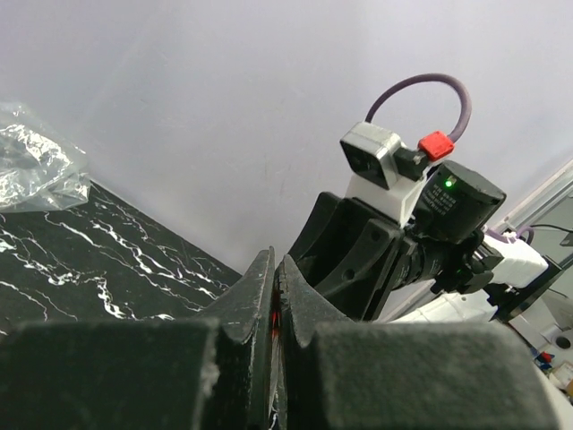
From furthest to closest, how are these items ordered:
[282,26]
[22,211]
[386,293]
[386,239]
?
1. [282,26]
2. [22,211]
3. [386,293]
4. [386,239]

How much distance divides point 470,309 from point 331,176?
1.096 ft

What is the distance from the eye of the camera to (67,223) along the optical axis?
0.478 metres

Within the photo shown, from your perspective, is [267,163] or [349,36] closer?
[349,36]

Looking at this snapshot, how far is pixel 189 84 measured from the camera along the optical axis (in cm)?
60.0

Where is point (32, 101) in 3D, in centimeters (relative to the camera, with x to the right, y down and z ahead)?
(-42.3, -19.8, 59.2)

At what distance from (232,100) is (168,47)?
5.21 inches

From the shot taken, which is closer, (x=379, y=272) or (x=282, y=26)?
(x=379, y=272)

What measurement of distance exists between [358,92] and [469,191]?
0.401m

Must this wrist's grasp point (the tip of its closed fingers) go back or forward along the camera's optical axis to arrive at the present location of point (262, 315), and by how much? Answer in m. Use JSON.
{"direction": "back", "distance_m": 0.065}

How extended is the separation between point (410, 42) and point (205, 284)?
54.6 centimetres

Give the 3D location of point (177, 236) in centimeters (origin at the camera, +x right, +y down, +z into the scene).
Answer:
(-19.3, 3.5, 66.0)

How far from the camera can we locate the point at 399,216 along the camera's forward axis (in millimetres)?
258

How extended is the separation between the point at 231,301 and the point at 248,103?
0.575 metres

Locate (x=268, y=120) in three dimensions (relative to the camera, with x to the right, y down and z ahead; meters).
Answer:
(-0.022, -0.175, 0.635)

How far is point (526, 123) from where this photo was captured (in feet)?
2.233

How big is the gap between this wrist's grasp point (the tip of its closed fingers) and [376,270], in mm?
131

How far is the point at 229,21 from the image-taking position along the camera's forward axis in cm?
56.7

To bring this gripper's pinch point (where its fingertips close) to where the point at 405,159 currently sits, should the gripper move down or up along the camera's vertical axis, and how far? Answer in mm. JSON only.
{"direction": "up", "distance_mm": 59}

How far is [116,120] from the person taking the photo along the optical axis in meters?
0.614

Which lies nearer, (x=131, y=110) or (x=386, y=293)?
(x=386, y=293)

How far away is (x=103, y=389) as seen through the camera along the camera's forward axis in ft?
0.097

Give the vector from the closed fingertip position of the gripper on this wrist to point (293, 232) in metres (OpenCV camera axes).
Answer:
(0.029, 0.013, 0.588)

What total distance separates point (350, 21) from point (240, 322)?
62.3 cm

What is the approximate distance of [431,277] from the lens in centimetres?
33.8

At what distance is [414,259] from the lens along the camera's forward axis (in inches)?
11.61

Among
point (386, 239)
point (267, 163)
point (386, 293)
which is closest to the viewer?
point (386, 239)
